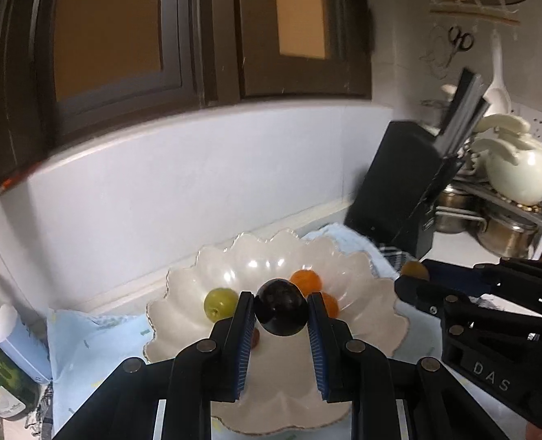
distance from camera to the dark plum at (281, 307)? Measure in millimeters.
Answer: 108 millimeters
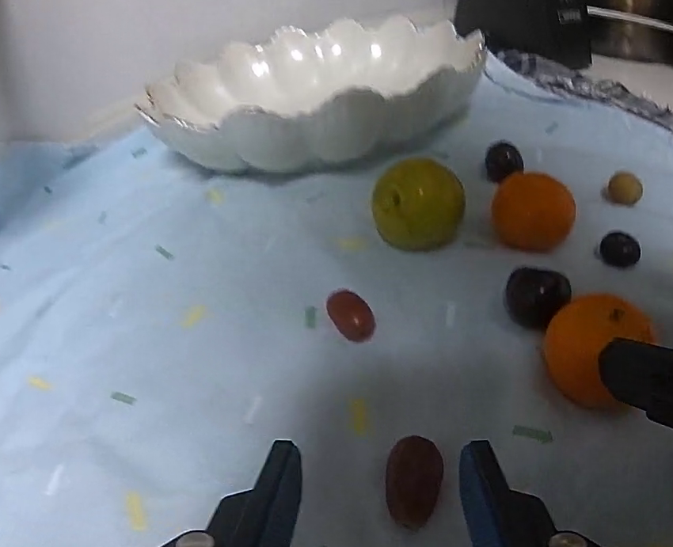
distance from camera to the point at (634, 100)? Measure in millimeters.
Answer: 401 millimeters
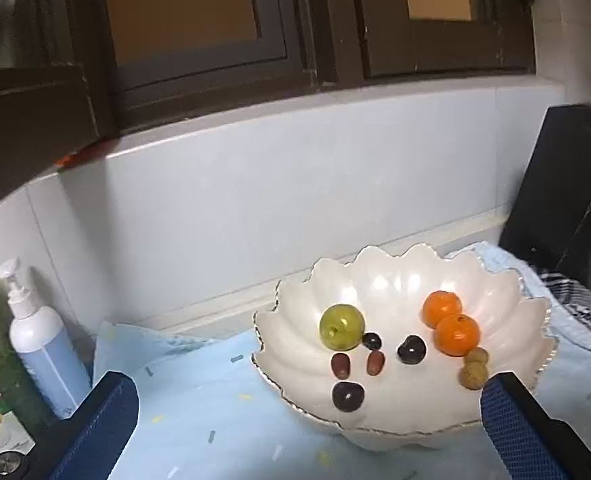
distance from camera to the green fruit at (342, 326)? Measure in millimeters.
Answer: 417 millimeters
